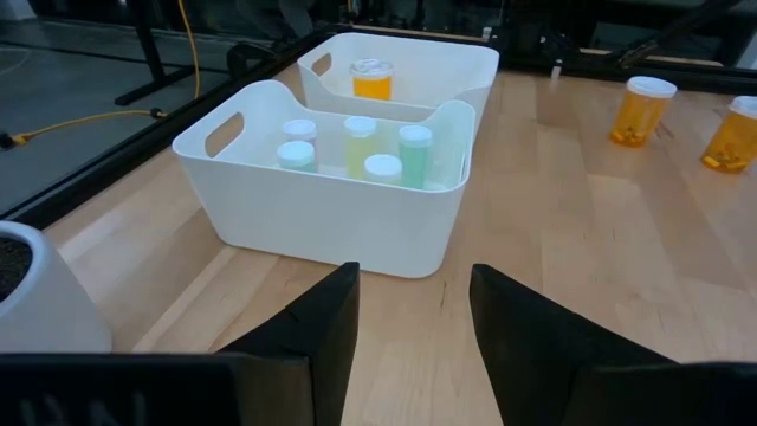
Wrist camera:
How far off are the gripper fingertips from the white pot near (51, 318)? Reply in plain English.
Close to 6.8 inches.
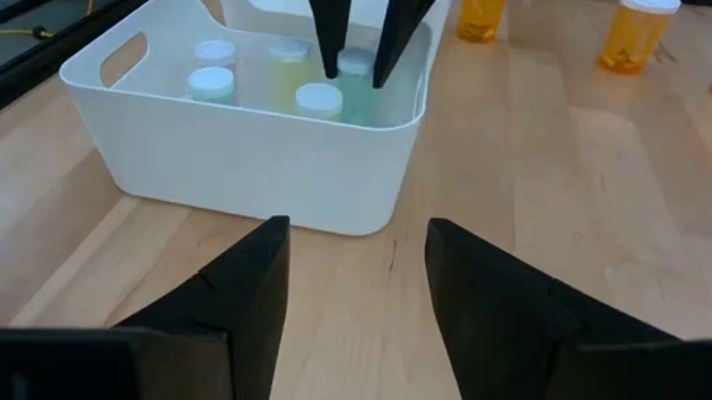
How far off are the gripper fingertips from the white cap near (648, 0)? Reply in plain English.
Close to 16.7 inches.
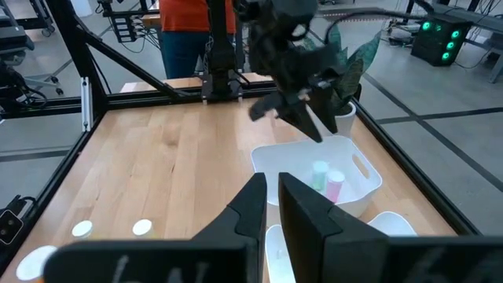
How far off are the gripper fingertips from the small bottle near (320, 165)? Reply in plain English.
Close to 14.5 inches.
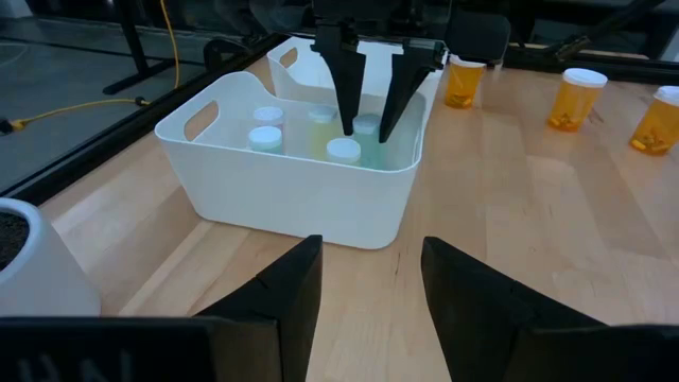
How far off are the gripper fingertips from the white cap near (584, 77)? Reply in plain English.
Close to 16.7 inches.
